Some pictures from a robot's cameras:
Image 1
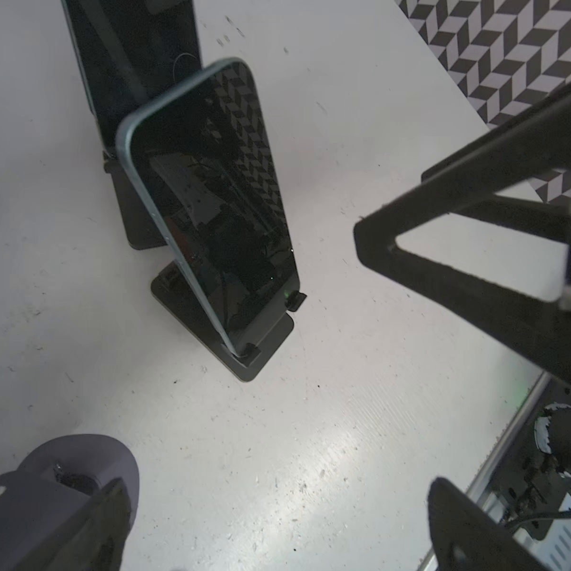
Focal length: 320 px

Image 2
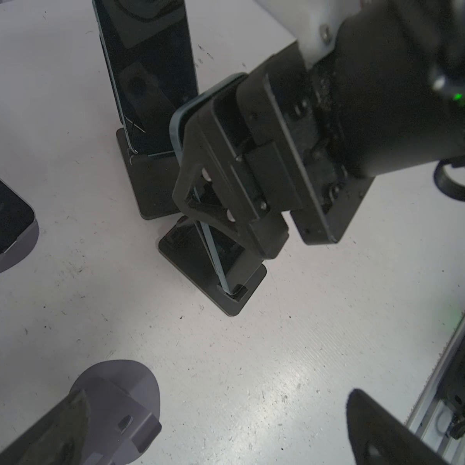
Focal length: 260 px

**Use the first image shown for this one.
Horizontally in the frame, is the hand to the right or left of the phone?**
right

